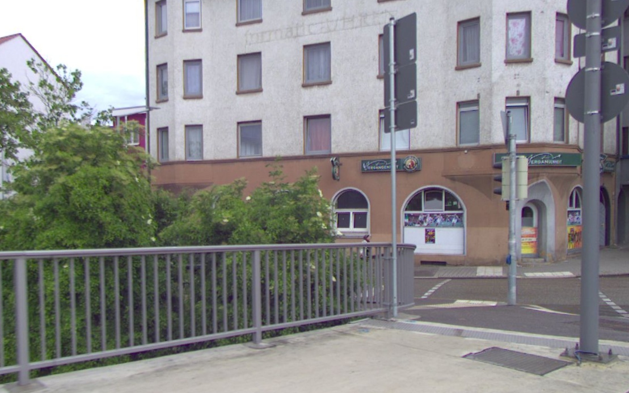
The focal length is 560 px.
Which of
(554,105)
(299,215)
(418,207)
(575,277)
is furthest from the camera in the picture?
(418,207)

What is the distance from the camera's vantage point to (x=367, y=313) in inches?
417

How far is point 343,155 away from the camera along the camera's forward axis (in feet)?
83.3

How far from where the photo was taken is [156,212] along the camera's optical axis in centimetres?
1279

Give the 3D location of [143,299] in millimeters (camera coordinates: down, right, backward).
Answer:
(2094, -3620, -11483)

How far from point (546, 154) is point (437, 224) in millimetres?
4732

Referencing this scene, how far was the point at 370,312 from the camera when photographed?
1064cm

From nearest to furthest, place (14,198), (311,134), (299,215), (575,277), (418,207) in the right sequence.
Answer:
(299,215) < (14,198) < (575,277) < (418,207) < (311,134)

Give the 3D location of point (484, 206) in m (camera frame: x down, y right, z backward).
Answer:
(0.43, 6.62, -23.62)

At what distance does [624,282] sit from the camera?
16.8 m

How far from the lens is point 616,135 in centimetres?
2881

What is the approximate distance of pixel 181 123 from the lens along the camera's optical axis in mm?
27495

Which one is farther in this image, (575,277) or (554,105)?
(554,105)

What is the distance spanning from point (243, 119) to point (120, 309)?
17127 mm

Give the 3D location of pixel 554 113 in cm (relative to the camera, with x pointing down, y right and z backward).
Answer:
(-298, 897, -2311)

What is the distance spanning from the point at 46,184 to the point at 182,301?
4.00 meters

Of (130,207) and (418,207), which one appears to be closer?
(130,207)

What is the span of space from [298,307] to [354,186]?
66.4ft

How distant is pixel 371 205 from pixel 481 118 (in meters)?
5.55

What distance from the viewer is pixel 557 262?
22.4 metres

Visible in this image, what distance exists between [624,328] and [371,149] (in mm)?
17873

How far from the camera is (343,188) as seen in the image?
3009cm
